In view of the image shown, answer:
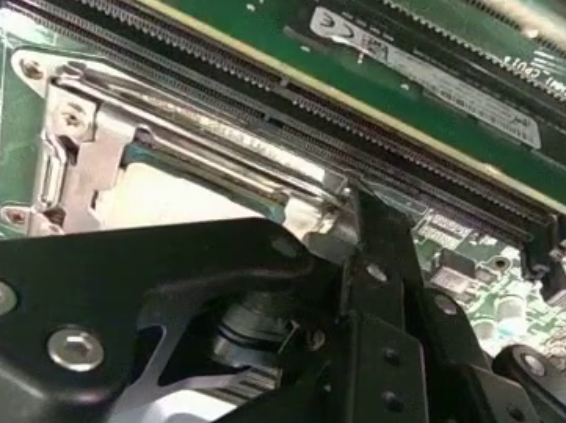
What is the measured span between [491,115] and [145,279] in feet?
0.228

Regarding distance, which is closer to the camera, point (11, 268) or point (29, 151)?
point (11, 268)

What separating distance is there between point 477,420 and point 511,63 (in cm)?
7.5

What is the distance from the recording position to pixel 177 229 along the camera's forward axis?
108 millimetres

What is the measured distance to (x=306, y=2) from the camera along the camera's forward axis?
116mm

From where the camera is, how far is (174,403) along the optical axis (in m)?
0.244

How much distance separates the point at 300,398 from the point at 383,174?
0.248ft

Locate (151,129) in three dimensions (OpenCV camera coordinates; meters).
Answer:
(-0.031, -0.020, 0.154)

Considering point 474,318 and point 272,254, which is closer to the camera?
point 272,254

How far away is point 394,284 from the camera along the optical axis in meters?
0.121

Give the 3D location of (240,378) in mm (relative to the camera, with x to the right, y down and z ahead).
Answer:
(-8, 31, 114)

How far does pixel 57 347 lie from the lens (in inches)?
2.87

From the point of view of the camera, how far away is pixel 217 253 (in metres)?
0.107

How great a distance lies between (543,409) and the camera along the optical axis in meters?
0.106

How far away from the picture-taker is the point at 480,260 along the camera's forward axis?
16.7 cm

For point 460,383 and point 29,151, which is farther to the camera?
point 29,151

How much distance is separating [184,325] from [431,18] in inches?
3.02

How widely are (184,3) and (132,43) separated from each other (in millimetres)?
45

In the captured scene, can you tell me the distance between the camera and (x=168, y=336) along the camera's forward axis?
0.323 ft

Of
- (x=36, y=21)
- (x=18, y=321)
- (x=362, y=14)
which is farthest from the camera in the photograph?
(x=36, y=21)

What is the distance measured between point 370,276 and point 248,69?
0.170 feet

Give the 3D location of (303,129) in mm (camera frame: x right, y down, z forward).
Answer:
(5, -19, 145)

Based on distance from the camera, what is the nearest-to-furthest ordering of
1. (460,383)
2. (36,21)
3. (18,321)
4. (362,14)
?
(18,321)
(460,383)
(362,14)
(36,21)
